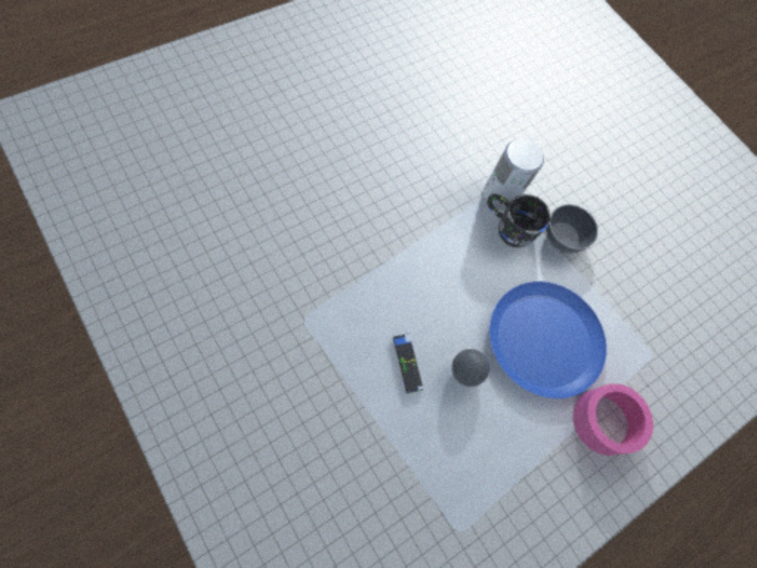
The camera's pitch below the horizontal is 67°.
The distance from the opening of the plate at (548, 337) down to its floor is 1.5 centimetres.
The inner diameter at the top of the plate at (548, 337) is 19.0 centimetres.
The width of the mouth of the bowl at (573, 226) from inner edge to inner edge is 8.2 centimetres.
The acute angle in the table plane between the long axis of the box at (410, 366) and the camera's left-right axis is 77°.
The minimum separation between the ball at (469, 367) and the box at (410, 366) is 4.8 centimetres.
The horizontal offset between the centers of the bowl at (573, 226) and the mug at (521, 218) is 8.5 centimetres.
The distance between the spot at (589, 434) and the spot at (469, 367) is 20.2 centimetres.
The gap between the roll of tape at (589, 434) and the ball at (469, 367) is 14.9 centimetres.
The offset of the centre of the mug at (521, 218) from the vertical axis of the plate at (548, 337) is 19.8 centimetres.
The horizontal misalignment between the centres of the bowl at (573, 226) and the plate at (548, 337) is 19.6 centimetres.
